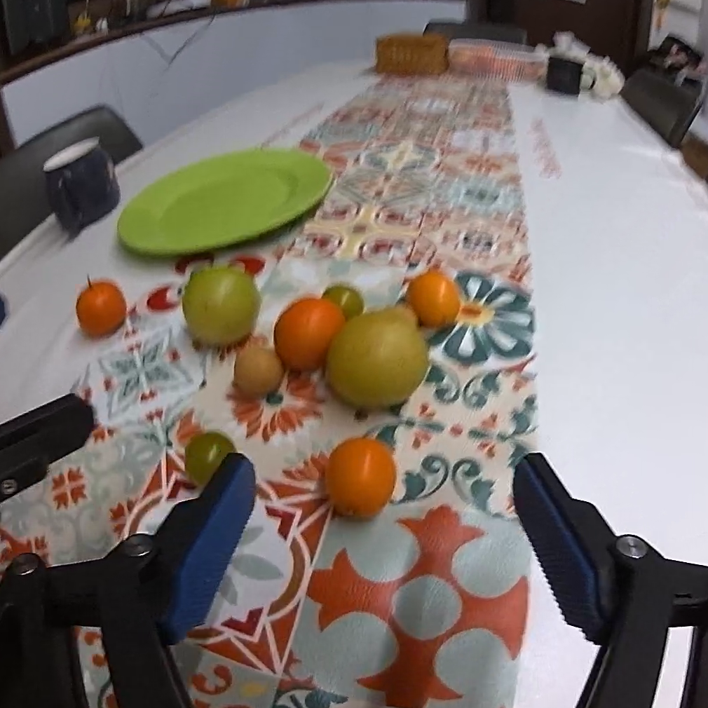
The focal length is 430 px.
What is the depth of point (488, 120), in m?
0.612
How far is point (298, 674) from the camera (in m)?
0.131
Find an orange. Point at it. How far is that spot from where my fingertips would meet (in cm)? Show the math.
Where the fingertips would meet: at (387, 459), depth ≈ 12.9 cm
Orange: at (361, 477), depth ≈ 17.2 cm
Ahead = object depth - fingertip depth = 17.2 - 12.9 = 4.3 cm
Right of the fingertips ≈ -1.1 cm
Down from the fingertips ≈ 2.0 cm
Straight-line distance = √(ahead² + right² + down²) = √(4.3² + (-1.1)² + 2.0²) = 4.9 cm
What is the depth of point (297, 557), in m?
0.169
